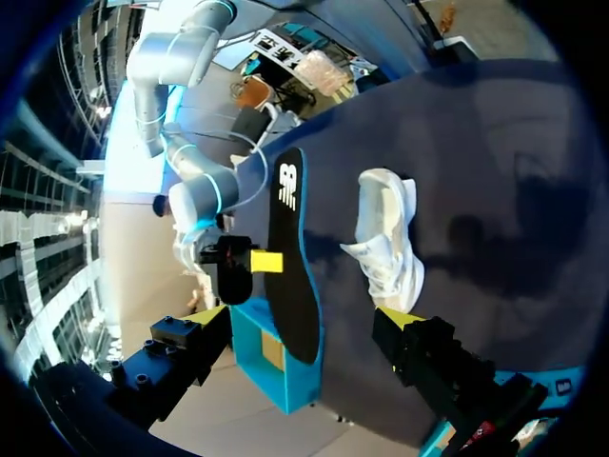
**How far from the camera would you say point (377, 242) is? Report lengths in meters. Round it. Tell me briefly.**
Close to 0.26m.

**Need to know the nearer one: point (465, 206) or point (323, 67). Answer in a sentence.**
Pretty sure it's point (465, 206).

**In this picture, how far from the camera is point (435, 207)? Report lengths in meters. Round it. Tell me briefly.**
Close to 0.32m.

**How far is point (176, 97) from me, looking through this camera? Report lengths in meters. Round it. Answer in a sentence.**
It's 1.21m away.

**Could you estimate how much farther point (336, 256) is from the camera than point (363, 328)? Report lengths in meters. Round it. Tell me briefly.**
Around 0.08m, I think.

